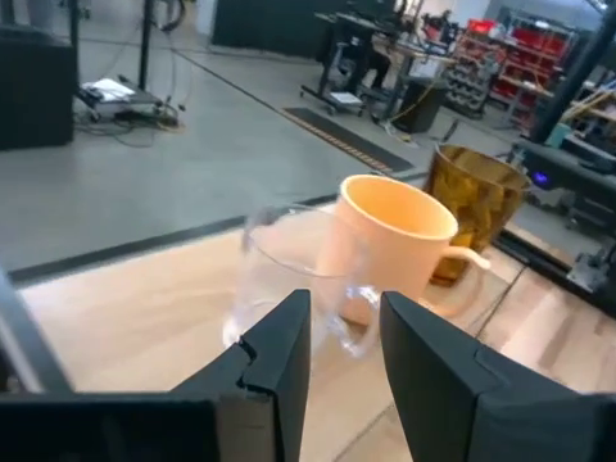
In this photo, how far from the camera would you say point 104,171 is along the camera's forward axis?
217.6cm

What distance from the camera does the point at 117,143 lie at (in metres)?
2.441

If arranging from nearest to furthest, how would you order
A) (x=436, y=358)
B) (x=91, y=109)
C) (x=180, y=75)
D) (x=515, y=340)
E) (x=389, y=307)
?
(x=436, y=358) → (x=389, y=307) → (x=515, y=340) → (x=91, y=109) → (x=180, y=75)

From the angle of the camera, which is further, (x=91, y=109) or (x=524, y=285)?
(x=91, y=109)

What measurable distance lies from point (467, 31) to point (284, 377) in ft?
17.668

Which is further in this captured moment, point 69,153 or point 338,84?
point 338,84

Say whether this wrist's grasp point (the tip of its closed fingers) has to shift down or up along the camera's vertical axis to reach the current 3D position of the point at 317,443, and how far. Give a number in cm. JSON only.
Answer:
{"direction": "down", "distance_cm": 8.6}

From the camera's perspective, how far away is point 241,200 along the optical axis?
2.214m

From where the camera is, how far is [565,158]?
1.129 meters

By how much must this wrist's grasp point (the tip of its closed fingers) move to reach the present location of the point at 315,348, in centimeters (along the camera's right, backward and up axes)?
(-0.6, -14.3, -5.1)

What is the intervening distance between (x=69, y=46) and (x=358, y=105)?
2.506 metres

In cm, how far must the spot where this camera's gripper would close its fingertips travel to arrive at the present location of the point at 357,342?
16.8

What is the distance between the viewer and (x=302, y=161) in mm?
2770

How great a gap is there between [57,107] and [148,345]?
2570mm

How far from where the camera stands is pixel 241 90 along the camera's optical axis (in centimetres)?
368.1

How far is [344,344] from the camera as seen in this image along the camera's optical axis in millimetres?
261

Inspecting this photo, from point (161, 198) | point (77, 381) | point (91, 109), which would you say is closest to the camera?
point (77, 381)

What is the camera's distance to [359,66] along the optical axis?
13.970 ft

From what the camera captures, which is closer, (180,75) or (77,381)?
(77,381)

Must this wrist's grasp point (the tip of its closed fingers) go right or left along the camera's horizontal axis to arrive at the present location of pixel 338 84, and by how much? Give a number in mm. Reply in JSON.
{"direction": "right", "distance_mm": 307}

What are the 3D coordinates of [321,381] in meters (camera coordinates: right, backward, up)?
(0.008, -0.236, -0.086)

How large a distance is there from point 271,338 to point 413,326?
0.028 metres

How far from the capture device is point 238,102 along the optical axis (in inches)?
133.02

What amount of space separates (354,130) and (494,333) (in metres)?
3.149

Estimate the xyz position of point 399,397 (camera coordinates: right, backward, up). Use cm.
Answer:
(2.0, -8.9, -3.6)

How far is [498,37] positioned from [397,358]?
5.451m

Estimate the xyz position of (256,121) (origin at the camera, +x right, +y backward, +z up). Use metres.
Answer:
(-0.391, -3.140, 0.826)
